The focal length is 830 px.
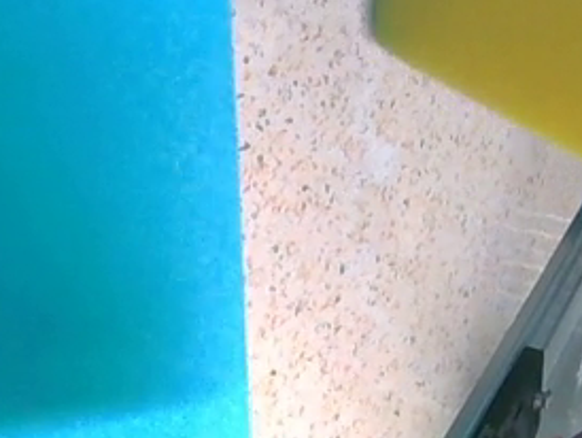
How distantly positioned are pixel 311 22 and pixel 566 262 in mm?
395

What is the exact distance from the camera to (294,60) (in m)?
0.231

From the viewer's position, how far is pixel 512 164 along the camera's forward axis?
0.434 meters

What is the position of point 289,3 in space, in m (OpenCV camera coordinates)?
(-0.001, -0.058, 0.223)

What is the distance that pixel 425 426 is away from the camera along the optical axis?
39.6cm

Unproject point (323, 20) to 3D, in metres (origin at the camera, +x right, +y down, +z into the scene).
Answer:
(0.009, -0.057, 0.241)

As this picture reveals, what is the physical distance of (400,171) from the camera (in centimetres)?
31.3

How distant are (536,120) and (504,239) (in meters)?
0.366

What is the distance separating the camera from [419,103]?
314mm

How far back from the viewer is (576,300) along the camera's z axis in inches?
25.10

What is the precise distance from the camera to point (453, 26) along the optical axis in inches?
3.61

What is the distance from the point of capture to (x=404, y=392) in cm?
36.4

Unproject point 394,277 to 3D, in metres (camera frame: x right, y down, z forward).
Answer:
(0.038, 0.022, 0.327)

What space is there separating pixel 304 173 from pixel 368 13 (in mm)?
154

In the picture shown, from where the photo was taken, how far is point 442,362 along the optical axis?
1.309 feet
